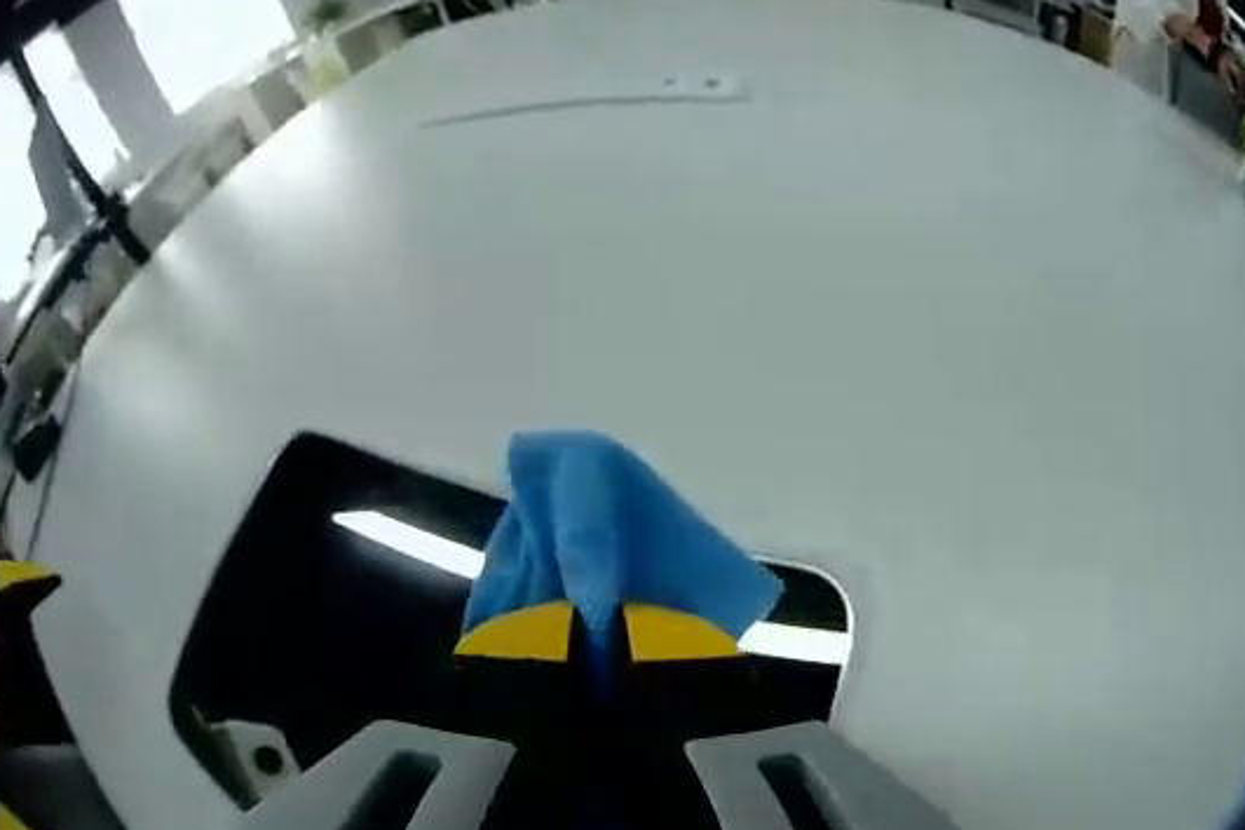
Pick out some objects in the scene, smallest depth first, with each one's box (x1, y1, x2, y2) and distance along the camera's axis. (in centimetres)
white power strip: [422, 73, 750, 127], 33.7 cm
office chair: [246, 63, 305, 131], 321.2 cm

